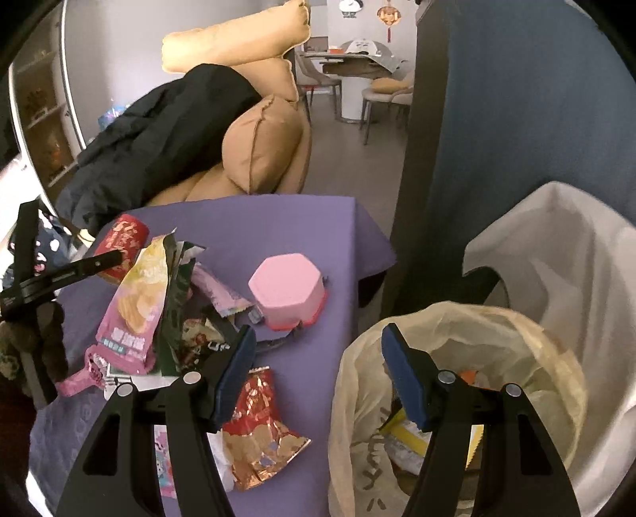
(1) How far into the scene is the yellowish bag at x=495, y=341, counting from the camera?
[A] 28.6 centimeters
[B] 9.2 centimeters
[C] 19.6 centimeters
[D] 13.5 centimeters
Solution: C
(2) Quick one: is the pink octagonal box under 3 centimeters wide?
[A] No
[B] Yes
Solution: A
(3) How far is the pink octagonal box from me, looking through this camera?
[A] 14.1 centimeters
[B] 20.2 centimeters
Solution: B
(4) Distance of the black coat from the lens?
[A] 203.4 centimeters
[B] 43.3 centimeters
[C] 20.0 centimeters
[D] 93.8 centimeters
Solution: B
